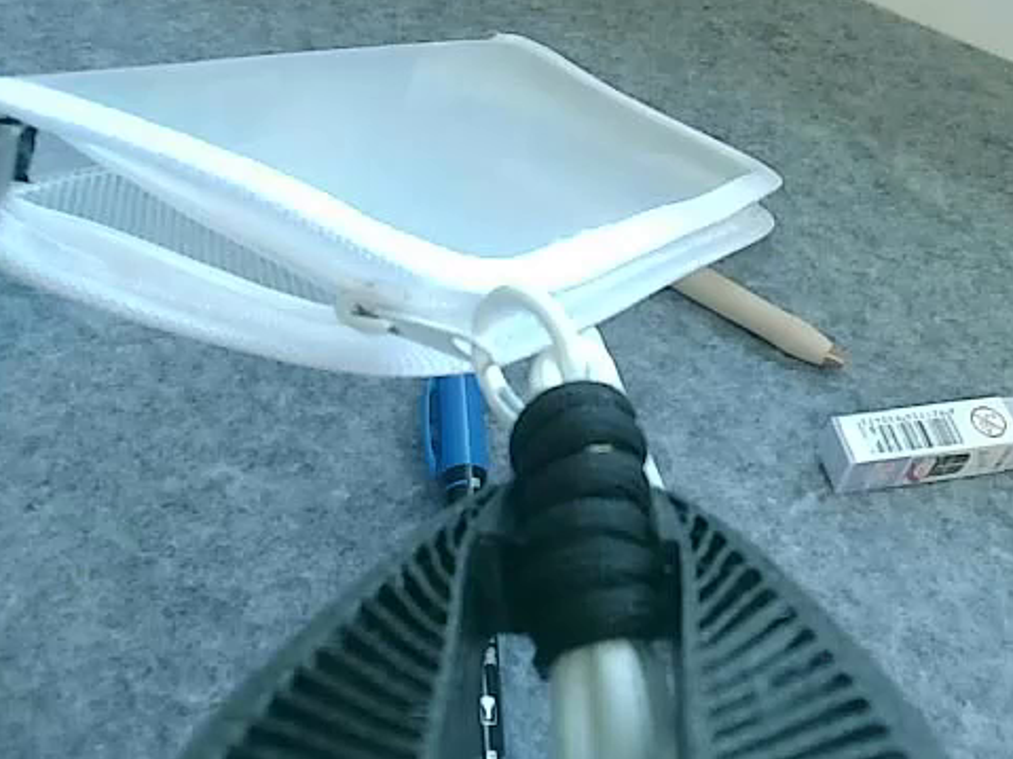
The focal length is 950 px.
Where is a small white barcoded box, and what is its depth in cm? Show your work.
Pixel: (965, 438)
Opposite edges: (927, 403), (938, 481)
Apparent span = √((938 - 927)² + (481 - 403)²) = 79 px
True span ≈ 2.1 cm
Distance = focal length × true span / apparent span = 950 × 2.1 / 79 = 25.3 cm
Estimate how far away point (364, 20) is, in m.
0.39
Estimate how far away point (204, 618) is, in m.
0.21
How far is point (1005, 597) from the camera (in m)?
0.24
